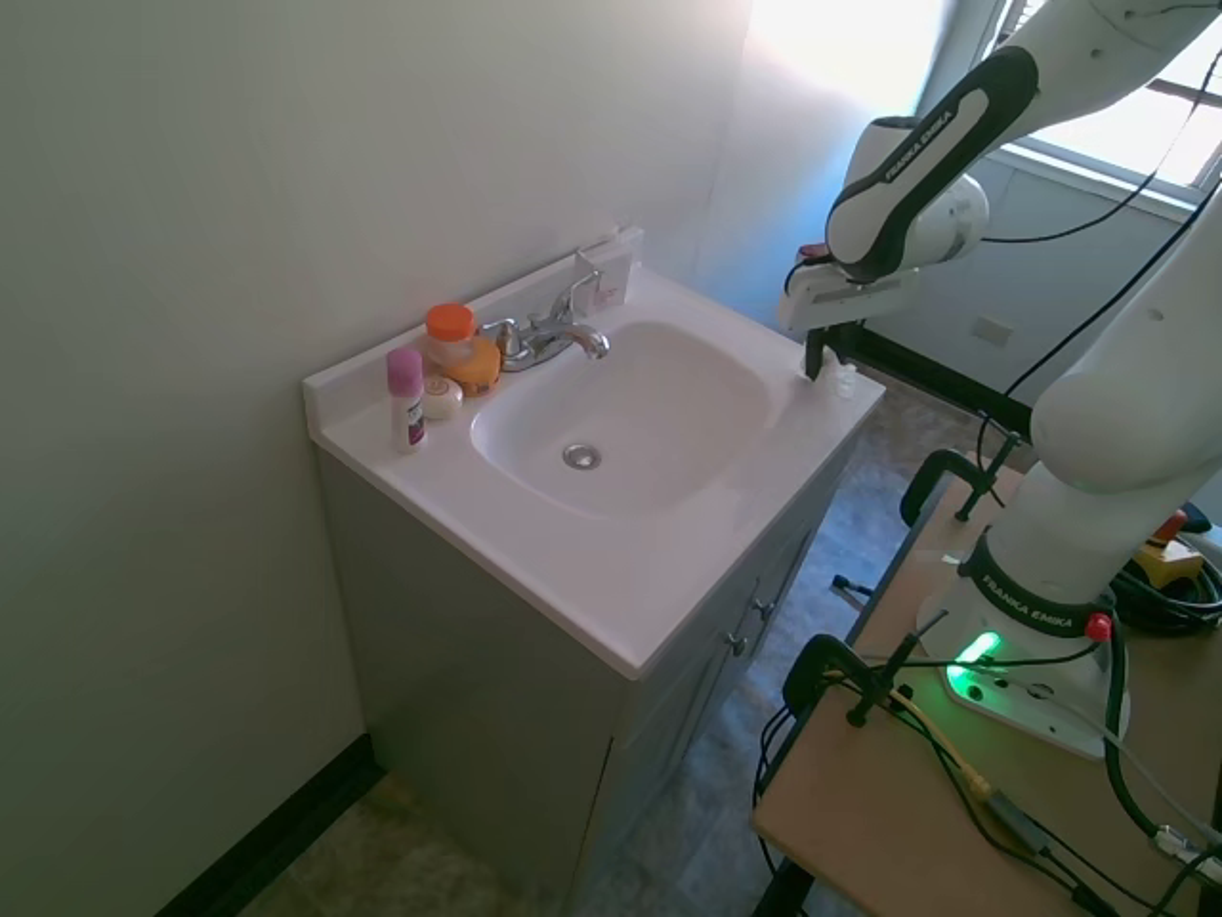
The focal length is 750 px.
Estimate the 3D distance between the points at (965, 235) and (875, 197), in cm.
12.5
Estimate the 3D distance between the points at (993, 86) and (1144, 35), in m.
0.104
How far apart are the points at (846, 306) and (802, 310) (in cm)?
7.1
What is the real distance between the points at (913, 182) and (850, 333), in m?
0.323
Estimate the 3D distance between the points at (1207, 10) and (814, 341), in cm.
51.4
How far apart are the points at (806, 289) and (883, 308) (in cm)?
14.8
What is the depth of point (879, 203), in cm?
74.4
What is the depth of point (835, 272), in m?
0.933
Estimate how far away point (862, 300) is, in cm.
97.6
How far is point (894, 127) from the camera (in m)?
0.814
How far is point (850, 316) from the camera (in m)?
0.985
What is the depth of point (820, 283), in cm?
92.4
